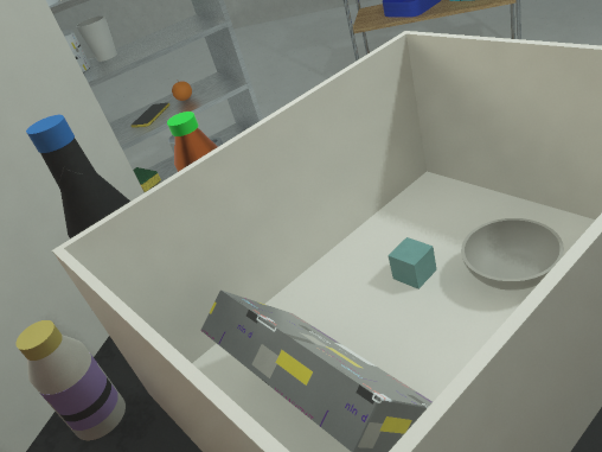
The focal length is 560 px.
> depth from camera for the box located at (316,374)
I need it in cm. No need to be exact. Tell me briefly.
The box located at (316,374) appears at a camera distance of 36 centimeters.
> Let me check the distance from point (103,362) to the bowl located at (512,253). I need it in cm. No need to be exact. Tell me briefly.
The segment joining point (103,362) and the bowl located at (512,253) has a length of 41 centimeters.
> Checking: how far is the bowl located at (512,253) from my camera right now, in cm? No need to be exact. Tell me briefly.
The camera sees the bowl located at (512,253) at a depth of 51 centimeters.
